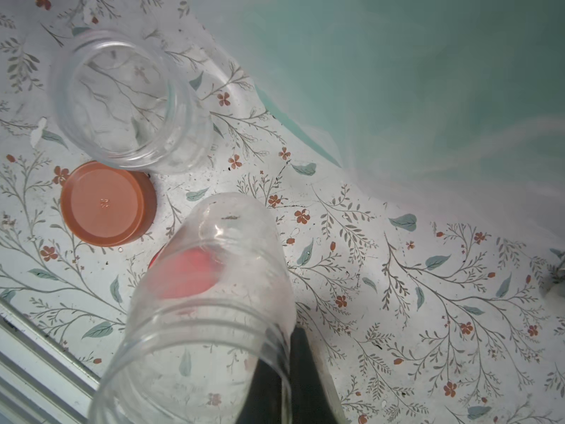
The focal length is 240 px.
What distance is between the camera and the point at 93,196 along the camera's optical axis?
23.7cm

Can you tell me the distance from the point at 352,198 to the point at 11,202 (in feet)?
1.193

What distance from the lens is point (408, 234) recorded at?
0.917ft

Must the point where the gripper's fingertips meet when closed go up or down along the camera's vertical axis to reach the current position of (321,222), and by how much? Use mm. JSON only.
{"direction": "up", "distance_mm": 38}

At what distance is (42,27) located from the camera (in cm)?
23.8

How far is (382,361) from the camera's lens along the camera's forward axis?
11.48 inches

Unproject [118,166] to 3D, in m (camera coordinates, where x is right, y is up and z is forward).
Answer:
(-0.116, 0.030, 0.168)

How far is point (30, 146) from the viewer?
24.7 centimetres

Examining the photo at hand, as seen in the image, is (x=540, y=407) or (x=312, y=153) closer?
(x=312, y=153)

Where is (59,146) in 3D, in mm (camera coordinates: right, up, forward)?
(-232, 64, 249)

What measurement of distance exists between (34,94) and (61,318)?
0.221 m

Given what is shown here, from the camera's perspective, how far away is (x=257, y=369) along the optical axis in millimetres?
73

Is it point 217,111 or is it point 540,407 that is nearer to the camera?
point 217,111

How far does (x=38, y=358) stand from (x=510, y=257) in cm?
56.0

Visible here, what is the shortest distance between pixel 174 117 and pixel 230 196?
10.9 centimetres

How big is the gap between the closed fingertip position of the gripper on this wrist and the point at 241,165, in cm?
19.7

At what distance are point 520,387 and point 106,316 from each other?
20.27 inches

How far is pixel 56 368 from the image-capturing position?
0.877ft

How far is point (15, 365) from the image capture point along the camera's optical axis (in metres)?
0.266

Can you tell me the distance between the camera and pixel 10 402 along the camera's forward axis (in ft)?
0.876

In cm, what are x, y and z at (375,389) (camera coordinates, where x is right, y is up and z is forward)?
(11.5, -20.4, 29.4)

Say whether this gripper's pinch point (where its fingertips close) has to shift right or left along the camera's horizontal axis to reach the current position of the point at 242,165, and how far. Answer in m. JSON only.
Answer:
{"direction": "left", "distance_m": 0.046}

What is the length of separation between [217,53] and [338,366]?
1.184 feet

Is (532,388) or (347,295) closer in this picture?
(347,295)

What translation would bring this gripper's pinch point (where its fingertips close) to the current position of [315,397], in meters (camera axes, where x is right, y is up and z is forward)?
(0.007, 0.003, -0.033)
